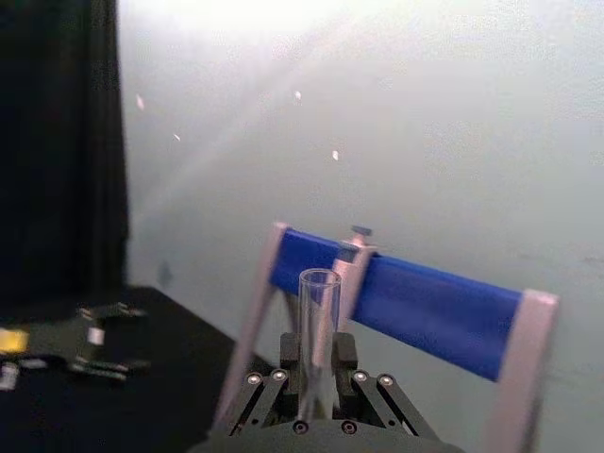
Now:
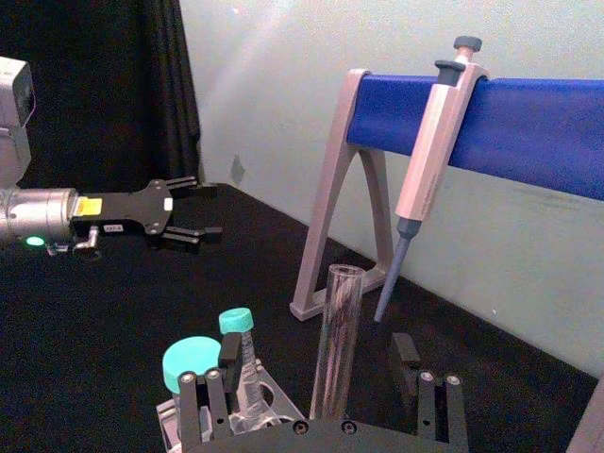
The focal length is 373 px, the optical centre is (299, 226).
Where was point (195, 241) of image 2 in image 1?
[122, 377]
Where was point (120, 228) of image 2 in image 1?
[41, 364]
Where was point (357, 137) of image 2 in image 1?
[279, 281]
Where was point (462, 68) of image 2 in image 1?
[358, 250]
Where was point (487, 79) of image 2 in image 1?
[378, 256]
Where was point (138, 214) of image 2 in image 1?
[61, 348]
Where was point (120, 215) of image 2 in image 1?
[43, 350]
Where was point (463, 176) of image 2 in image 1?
hidden
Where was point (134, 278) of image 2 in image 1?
[41, 408]
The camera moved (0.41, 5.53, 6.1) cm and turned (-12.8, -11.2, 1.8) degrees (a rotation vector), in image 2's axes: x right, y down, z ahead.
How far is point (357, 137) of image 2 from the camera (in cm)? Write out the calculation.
Same point in image 1: (279, 281)
Lens distortion: small
Without the rotation = (279, 281) rotated by (12.8, 11.2, -1.8) degrees = (353, 197)
Disparity in y = 197 - 137 = 60 px
Pixels from centre = 197 - 226 = -29 px
Depth = (focal length * move down - pixels from centre * move ahead) / disparity = (373 * 5.53 - (-29) * 6.1) / 60 = (2062.69 - (-176.9)) / 60 = 2239.59 / 60 = 37.3 cm
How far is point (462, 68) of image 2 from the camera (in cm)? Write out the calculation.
Same point in image 1: (358, 250)
Lens distortion: small
Without the rotation = (358, 250) rotated by (12.8, 11.2, -1.8) degrees = (437, 162)
Disparity in y = 162 - 68 = 94 px
Pixels from centre = 162 - 226 = -64 px
Depth = (focal length * move down - pixels from centre * move ahead) / disparity = (373 * 5.53 - (-64) * 6.1) / 94 = (2062.69 - (-390.4)) / 94 = 2453.09 / 94 = 26.1 cm
